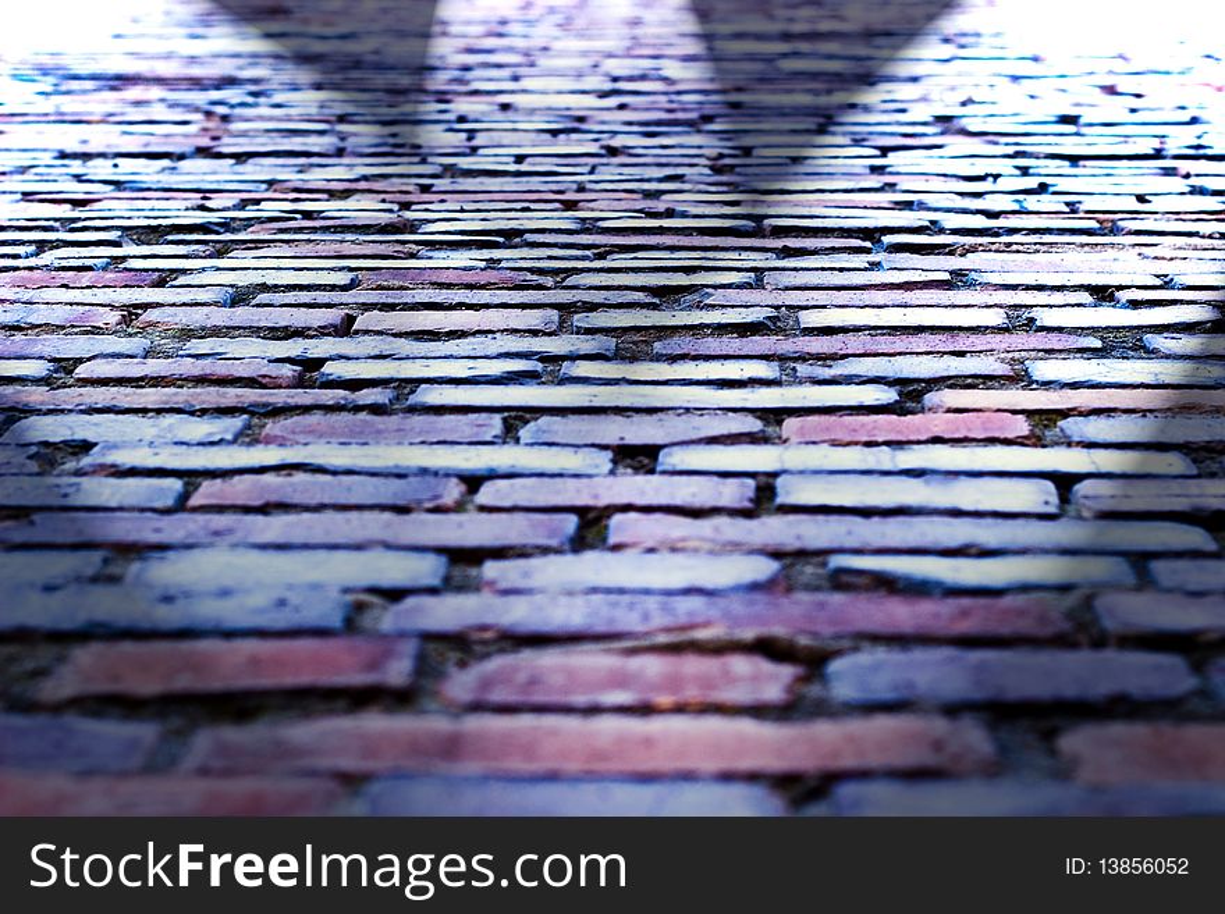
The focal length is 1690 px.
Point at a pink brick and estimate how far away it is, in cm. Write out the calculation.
Pixel: (590, 747)
Edge pixels: (190, 747), (991, 747)
Apparent size = 991 − 190 = 801 px
Physical size ≈ 21.5 cm
Depth = focal length × physical size / apparent size = 1690 × 21.5 / 801 = 45.4 cm
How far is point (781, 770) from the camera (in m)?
0.444
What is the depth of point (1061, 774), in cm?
44.4
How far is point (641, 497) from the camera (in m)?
0.556
